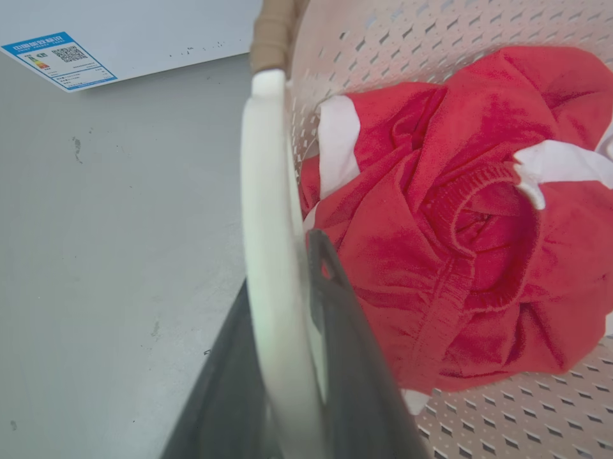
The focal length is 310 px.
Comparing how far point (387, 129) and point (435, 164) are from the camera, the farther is point (387, 129).
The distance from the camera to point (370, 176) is 206 mm.
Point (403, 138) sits 206 mm from the camera.
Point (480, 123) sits 189 mm from the camera.
